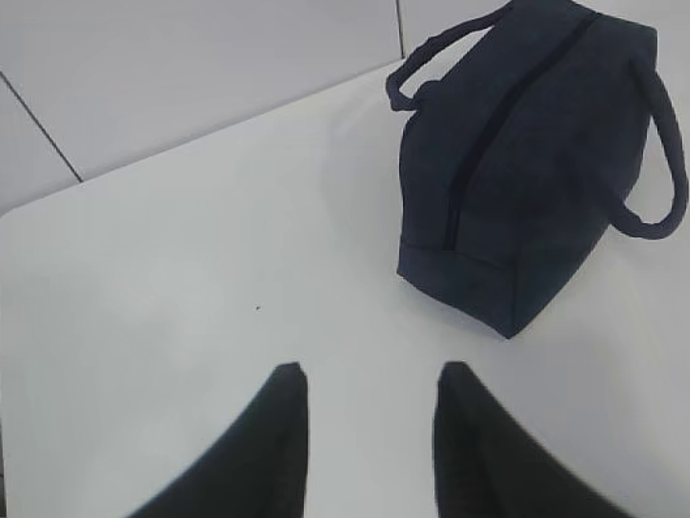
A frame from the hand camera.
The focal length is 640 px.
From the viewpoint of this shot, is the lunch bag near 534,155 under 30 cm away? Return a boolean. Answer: False
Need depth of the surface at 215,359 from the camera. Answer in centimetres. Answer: Roughly 58.1 cm
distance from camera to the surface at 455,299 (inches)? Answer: Roughly 21.4 in
